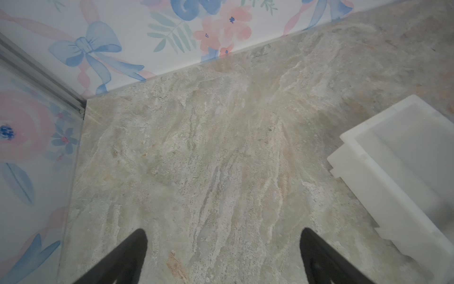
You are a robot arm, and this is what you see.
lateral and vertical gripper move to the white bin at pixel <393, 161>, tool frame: 268 mm to the right, 50 mm down.
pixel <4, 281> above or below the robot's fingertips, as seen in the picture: Below.
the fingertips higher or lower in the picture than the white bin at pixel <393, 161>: Lower.
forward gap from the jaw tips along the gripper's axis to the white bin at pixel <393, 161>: 149 mm.
